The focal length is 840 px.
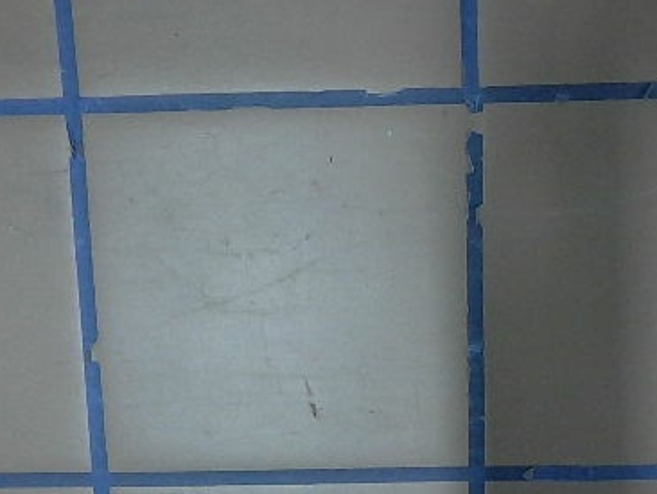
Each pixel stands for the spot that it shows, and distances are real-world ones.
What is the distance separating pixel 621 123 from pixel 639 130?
0.45 inches

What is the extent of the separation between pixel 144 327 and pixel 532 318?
0.235 metres

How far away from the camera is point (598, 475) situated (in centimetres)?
51.6

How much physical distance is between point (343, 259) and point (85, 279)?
0.513 ft

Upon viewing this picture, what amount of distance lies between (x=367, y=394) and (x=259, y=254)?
0.109m

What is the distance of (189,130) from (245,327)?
0.123 m

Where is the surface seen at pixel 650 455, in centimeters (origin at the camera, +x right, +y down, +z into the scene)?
(19.9, 12.9, 51.2)

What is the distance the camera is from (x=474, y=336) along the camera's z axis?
507 millimetres

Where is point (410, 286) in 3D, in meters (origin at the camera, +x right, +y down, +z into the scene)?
(0.049, 0.024, 0.504)

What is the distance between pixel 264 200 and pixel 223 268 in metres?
0.049

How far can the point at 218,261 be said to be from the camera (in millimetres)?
511

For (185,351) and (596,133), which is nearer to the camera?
(596,133)

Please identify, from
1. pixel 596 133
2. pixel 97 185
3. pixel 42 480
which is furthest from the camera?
pixel 42 480

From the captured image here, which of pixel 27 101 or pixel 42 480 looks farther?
pixel 42 480

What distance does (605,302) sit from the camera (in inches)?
19.50

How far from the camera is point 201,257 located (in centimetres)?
51.2

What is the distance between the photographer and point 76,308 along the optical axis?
1.727 feet

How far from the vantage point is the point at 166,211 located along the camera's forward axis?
50.8 cm

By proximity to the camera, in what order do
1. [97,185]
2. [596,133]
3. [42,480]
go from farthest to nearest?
[42,480]
[97,185]
[596,133]

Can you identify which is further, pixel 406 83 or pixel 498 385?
pixel 498 385

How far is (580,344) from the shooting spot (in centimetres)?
50.2

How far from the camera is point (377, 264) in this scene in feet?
1.650

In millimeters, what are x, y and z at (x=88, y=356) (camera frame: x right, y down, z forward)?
(-146, 67, 531)
